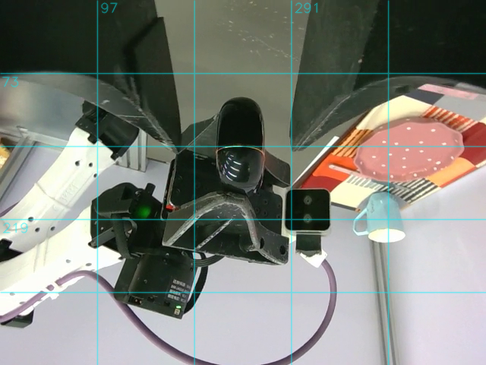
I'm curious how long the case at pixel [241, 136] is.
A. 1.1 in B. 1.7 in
B.
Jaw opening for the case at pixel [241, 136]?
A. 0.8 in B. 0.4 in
A.
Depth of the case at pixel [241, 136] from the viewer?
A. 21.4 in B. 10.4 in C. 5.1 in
C.
